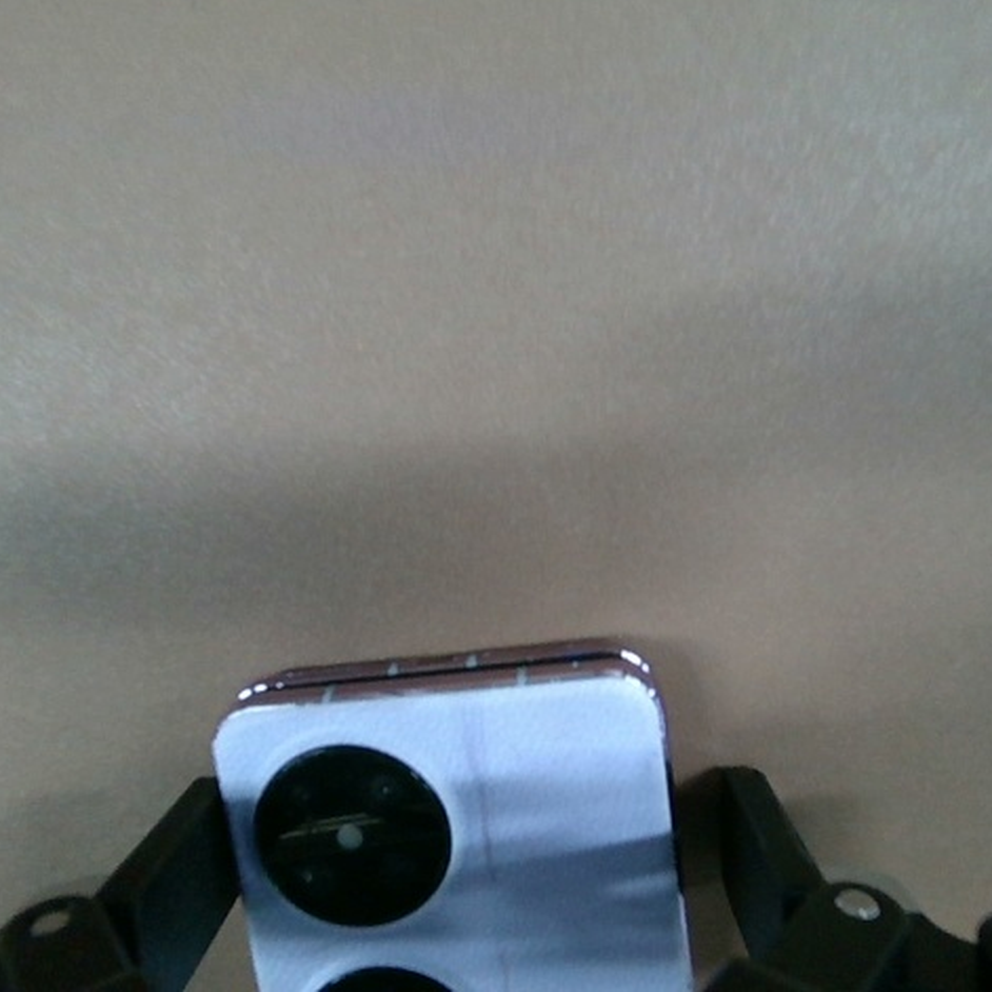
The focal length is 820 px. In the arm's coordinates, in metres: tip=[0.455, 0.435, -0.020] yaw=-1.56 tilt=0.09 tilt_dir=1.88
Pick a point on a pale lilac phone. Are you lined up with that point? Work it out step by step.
Pale lilac phone: at (458, 795)
Going straight down, the gripper lands at: (481, 786)
Error right in the image ~ 0.001 m
Error up in the image ~ 0.017 m
Image right, in the arm's axes = (cos(yaw), sin(yaw)) = (cos(-1.56), sin(-1.56)) = (0.011, -1.000)
Image up, in the arm's axes = (-sin(yaw), cos(yaw)) = (1.000, 0.011)
Move = error right * image right + error up * image up = 0.001 * (0.011, -1.000) + 0.017 * (1.000, 0.011) = (0.017, -0.001) m
Target = tip + move = (0.455, 0.435) + (0.017, -0.001) = (0.472, 0.434) m
Length of the move = sqrt(0.017**2 + (-0.001)**2) = 0.017 m
Lined up (within 0.02 m)? 0.017 < 0.02, so yes
